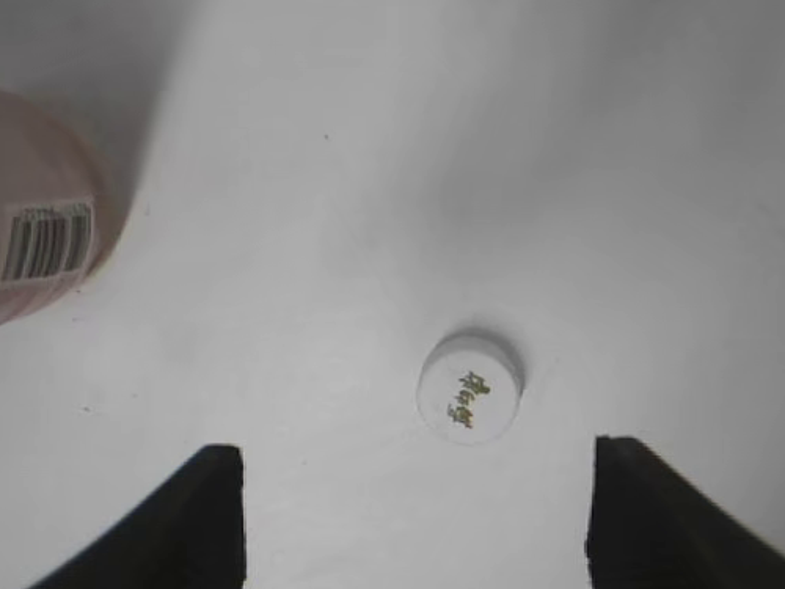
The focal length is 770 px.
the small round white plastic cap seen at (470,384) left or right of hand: right
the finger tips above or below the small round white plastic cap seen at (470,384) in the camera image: below
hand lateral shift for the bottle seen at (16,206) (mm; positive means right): -86
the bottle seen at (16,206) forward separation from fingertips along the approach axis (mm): 67
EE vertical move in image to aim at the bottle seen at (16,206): up
